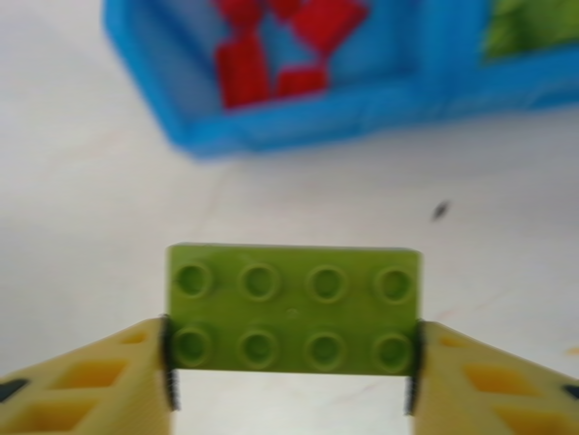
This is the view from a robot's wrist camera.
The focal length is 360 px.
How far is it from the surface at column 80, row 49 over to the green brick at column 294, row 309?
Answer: Estimated: 14 inches.
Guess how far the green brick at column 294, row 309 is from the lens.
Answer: 3 inches or so.
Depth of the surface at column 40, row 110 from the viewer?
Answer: The depth is 13 inches.
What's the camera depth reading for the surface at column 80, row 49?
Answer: Estimated at 13 inches.
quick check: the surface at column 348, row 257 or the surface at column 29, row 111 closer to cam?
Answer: I'd say the surface at column 348, row 257.
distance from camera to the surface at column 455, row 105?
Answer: Depth: 7 inches.
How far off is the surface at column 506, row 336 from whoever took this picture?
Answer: Somewhere near 8 inches.
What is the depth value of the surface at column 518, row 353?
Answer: Close to 8 inches.
